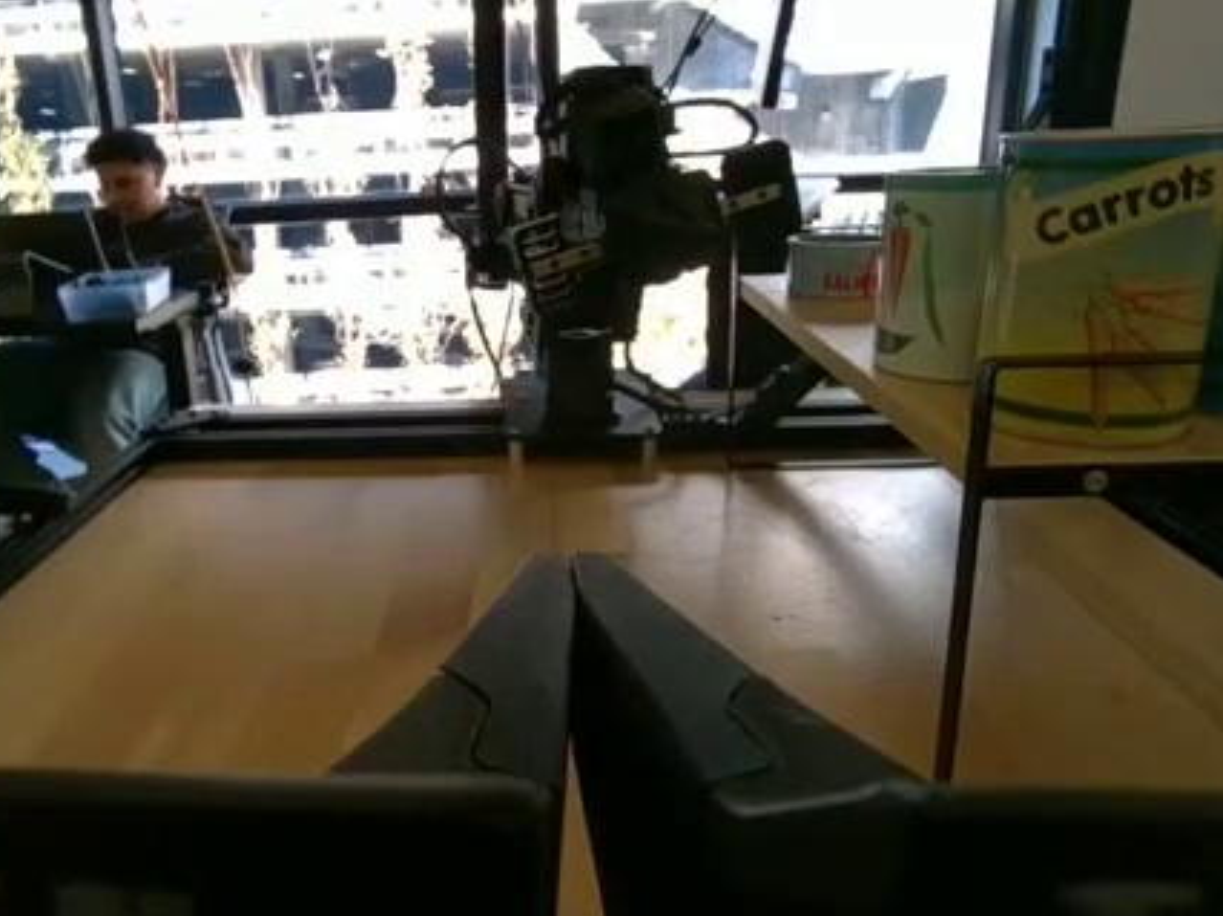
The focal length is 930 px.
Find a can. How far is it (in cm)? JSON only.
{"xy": [943, 205], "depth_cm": 36.6}
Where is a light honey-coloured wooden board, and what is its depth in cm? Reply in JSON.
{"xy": [242, 618], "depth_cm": 52.9}
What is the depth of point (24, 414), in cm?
252.0
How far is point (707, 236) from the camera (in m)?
0.60
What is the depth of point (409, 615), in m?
0.52
